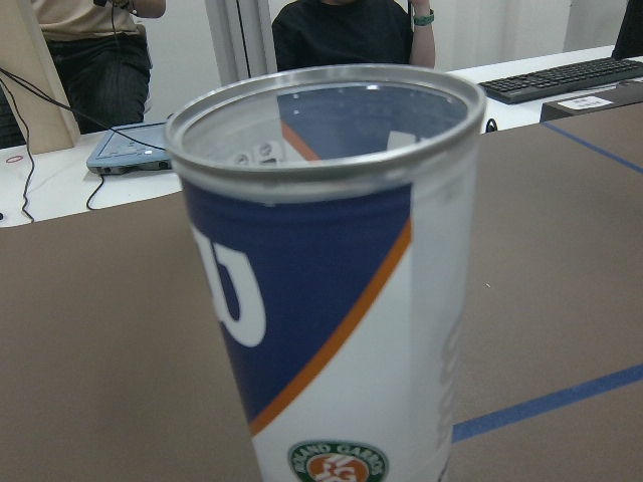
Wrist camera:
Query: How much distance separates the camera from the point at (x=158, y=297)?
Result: It's 405 millimeters away.
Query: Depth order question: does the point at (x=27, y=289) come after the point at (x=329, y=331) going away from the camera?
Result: Yes.
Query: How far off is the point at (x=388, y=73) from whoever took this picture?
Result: 143 millimeters, roughly.
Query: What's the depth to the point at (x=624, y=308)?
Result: 341 millimeters, roughly.
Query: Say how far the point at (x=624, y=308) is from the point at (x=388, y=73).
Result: Estimated: 300 millimeters.
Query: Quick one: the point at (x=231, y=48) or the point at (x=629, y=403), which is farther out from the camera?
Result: I'd go with the point at (x=231, y=48).
